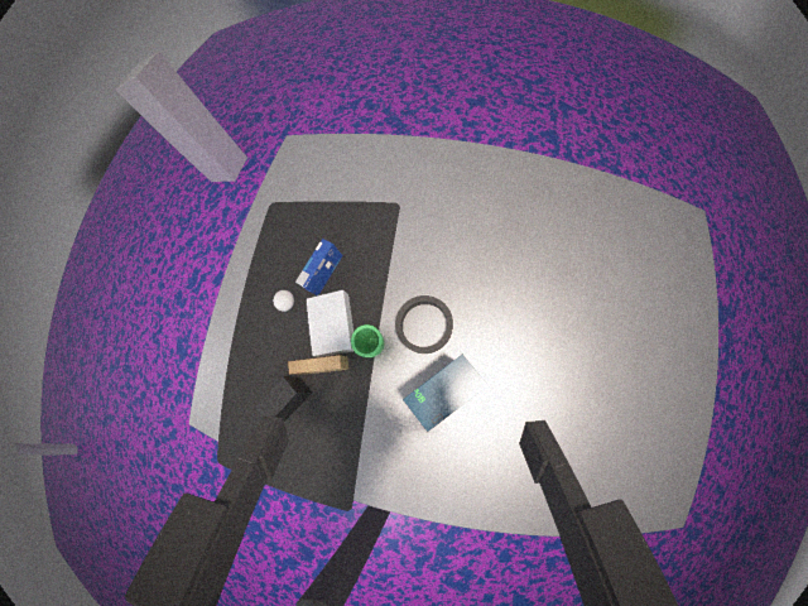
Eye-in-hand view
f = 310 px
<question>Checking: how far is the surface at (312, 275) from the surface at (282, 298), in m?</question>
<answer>0.077 m.</answer>
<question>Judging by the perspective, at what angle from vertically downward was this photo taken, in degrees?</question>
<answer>16 degrees.</answer>
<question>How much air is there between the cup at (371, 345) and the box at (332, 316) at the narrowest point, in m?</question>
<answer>0.010 m.</answer>
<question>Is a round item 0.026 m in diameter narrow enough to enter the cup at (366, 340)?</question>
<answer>Yep.</answer>
